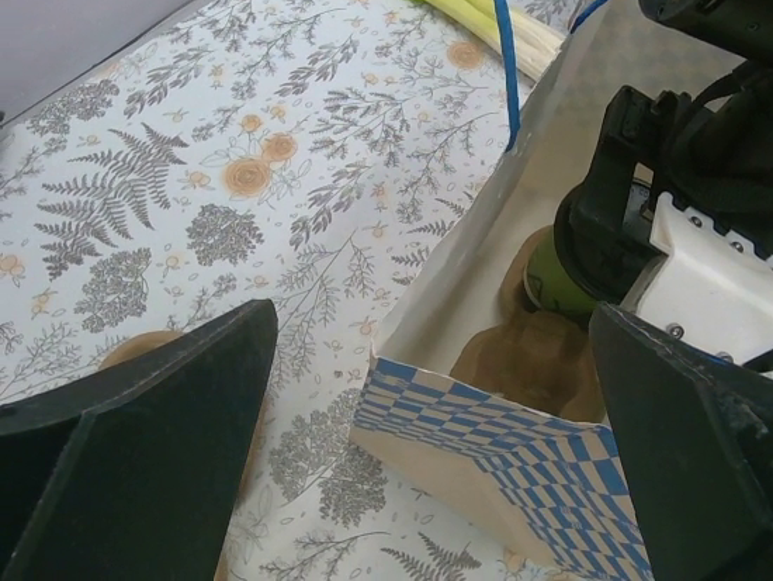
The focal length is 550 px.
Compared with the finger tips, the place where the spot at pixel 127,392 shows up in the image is lower.
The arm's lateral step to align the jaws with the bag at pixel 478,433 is 1.8 cm right.
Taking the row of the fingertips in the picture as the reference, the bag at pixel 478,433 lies below it.
